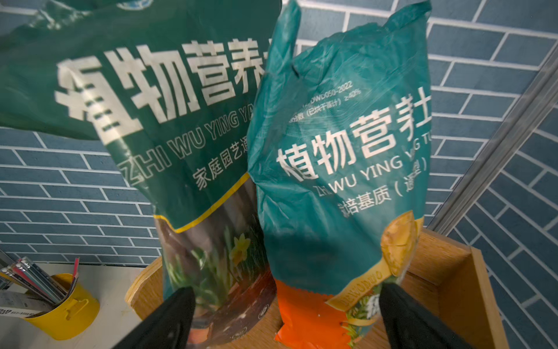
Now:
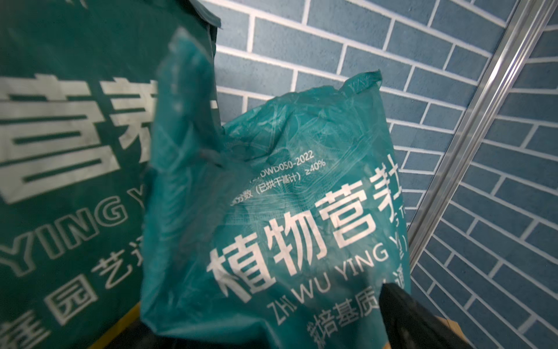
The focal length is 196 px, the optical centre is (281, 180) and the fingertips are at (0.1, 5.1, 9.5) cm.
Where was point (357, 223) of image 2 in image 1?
[381, 140]
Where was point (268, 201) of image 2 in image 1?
[315, 121]
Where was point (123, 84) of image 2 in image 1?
[236, 43]
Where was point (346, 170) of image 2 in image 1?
[376, 98]
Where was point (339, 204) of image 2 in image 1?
[368, 126]
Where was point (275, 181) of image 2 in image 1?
[321, 107]
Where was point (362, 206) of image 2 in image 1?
[387, 128]
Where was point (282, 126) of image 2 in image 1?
[329, 62]
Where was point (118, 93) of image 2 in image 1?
[234, 49]
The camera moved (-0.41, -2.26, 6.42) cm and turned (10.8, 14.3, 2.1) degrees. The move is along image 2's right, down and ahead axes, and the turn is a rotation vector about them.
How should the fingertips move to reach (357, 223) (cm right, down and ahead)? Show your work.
Match in image 1: (381, 140)
Lens distortion: small, but non-square pixels can throw off triangulation
Estimated depth ≈ 9.9 cm
Right of the camera ≈ 3.8 cm
Down from the camera ≈ 2.0 cm
Offset = (right, down, depth) - fingertips = (3.8, 2.0, 9.9) - (0.1, 5.1, 9.5) = (3.7, -3.1, 0.4) cm
Would closing now pinch that exact spot? no
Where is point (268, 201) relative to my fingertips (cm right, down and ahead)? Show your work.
Match in image 1: (315, 121)
Lens distortion: small, but non-square pixels can throw off triangulation
Estimated depth ≈ 9.1 cm
Right of the camera = (x - centre x) * depth / focal length = (268 - 281) * 9.1 / 196 = -0.6 cm
Down from the camera = (y - centre y) * depth / focal length = (201 - 180) * 9.1 / 196 = 1.0 cm
Offset = (right, down, depth) - fingertips = (-0.6, 1.0, 9.1) - (0.1, 5.1, 9.5) = (-0.7, -4.1, -0.4) cm
Would closing now pinch that exact spot? no
